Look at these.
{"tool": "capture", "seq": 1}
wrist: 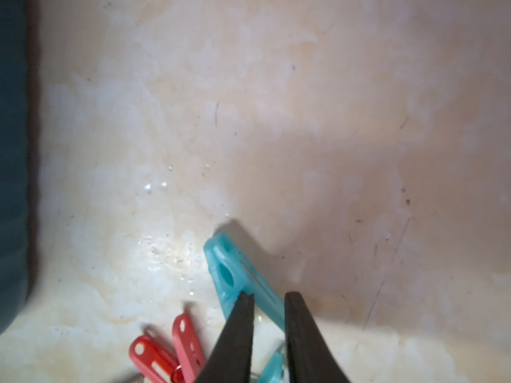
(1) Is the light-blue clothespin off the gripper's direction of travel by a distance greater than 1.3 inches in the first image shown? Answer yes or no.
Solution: No
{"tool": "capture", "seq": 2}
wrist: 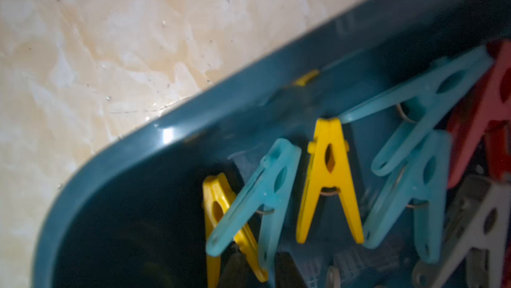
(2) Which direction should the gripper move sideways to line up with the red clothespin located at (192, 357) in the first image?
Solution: Left
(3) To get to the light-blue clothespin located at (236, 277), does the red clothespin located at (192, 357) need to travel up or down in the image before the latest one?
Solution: Up
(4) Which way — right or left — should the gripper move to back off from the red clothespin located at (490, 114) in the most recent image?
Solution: Left
